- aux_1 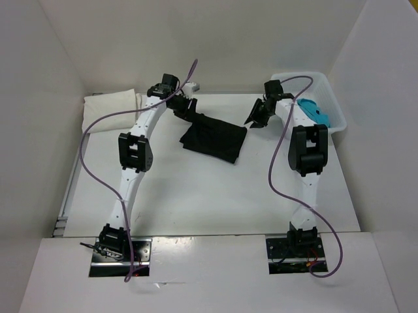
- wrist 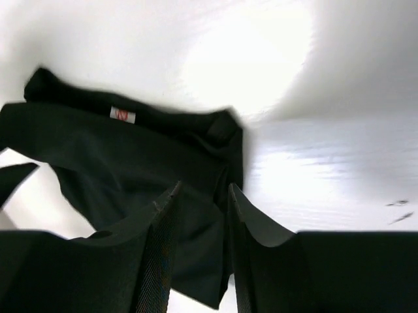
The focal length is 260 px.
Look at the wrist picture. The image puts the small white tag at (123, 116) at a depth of 219 millimetres.
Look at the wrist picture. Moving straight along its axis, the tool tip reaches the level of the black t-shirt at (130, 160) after 42 millimetres.
